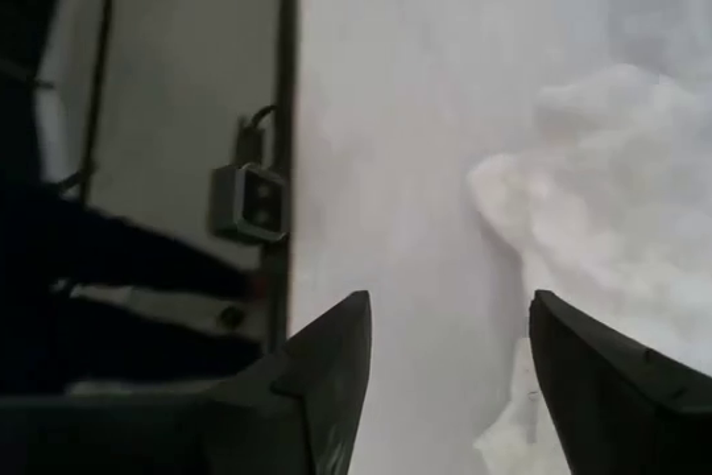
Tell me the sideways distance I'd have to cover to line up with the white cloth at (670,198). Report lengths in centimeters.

right by 12.4 cm

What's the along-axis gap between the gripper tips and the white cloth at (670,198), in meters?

0.116 m

